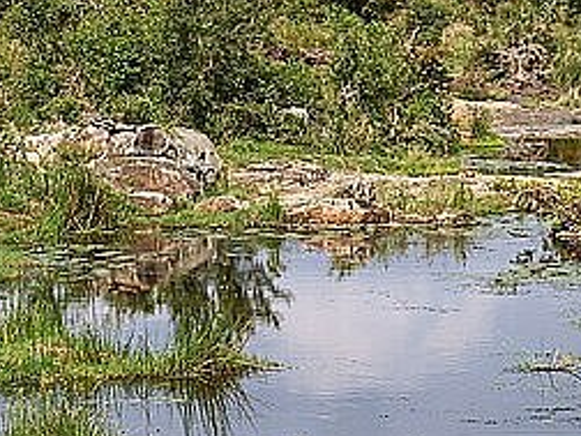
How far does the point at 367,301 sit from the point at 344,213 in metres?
4.99

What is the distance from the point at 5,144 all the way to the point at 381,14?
1784 cm

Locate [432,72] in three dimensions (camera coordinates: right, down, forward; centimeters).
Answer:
(238, -243, 3154)

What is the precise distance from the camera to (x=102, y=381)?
14459 mm

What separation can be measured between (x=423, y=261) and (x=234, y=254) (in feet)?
6.89

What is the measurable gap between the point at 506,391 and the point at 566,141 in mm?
17898

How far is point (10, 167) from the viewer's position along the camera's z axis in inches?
914

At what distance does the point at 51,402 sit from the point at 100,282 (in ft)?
18.7

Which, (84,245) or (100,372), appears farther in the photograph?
(84,245)

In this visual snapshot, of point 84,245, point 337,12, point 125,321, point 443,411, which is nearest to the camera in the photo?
point 443,411

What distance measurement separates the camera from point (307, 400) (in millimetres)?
14090

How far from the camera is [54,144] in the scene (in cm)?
2467

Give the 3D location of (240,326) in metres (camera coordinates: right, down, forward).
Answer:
(-0.44, 0.97, 16.89)

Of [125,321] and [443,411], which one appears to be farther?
[125,321]

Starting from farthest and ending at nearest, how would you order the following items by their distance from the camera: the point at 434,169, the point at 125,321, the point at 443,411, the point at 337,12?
the point at 337,12 → the point at 434,169 → the point at 125,321 → the point at 443,411

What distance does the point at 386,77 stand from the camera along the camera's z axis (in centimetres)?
2951

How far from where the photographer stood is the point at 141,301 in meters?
18.1

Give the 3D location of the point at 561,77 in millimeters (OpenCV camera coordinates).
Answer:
(5708, -2962, 39664)

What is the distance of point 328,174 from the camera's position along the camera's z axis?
25875mm

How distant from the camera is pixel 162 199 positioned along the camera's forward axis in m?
23.3

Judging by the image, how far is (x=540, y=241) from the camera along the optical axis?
71.3 feet

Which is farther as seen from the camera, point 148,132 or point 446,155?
point 446,155

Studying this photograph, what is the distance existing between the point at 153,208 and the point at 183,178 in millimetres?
852
